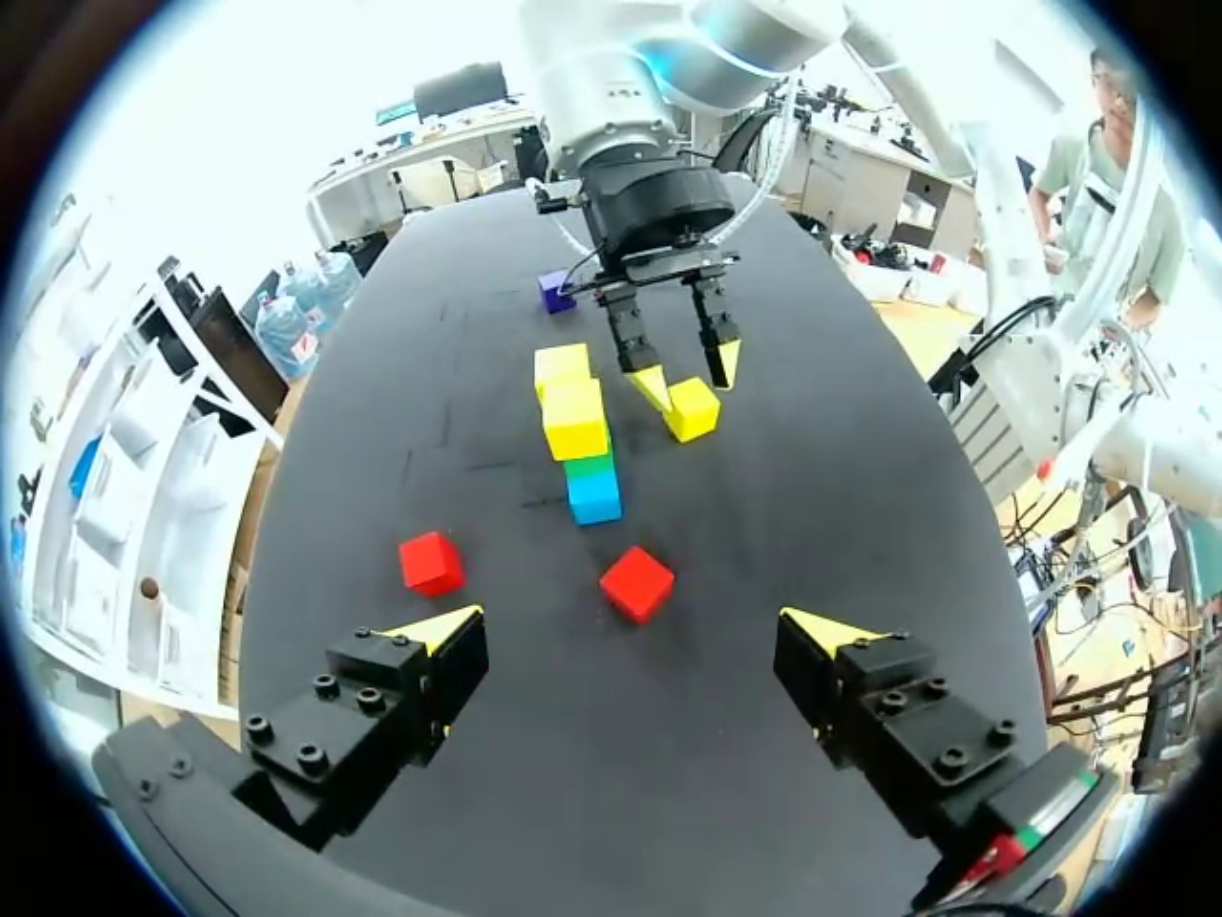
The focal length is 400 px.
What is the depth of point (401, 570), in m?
0.248
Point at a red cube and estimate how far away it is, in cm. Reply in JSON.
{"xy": [638, 583], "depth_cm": 21.4}
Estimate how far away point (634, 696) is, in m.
0.206
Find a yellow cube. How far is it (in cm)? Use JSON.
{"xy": [694, 415], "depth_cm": 27.5}
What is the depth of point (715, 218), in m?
0.202
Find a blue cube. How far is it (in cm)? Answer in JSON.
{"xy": [592, 491], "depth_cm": 24.1}
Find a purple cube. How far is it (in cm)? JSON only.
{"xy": [548, 285], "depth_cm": 36.3}
